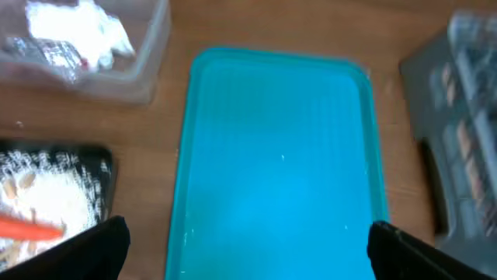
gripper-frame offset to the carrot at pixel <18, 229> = Left 10.6 inches, down 5.9 inches, forward 5.7 inches
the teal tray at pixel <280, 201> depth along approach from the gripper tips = 8.5 inches
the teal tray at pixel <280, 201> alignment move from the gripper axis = Right 1.8 inches, down 6.5 inches
